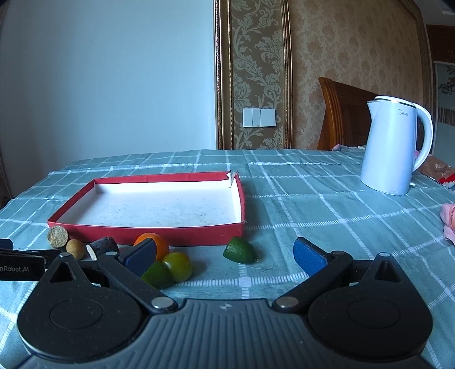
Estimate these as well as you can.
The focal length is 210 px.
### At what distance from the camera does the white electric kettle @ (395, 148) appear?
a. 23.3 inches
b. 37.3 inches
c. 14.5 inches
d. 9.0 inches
c

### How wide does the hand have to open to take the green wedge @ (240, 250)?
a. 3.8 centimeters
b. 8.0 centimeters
a

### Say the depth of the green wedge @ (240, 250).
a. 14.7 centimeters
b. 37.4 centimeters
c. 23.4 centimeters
c

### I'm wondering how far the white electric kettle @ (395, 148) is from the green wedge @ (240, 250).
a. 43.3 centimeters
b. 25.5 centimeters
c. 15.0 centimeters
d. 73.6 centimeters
a

